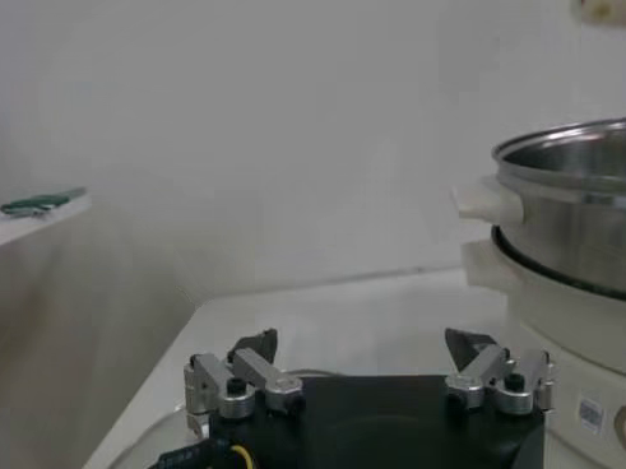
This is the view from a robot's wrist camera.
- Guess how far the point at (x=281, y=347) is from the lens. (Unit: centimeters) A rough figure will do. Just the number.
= 53
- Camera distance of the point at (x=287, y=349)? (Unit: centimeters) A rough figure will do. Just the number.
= 52
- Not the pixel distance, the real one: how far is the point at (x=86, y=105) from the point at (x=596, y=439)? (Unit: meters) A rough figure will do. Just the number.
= 0.72
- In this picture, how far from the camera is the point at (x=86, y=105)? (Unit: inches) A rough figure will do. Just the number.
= 25
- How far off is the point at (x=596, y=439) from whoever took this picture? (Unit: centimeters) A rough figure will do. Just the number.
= 27
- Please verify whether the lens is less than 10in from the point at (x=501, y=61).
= no
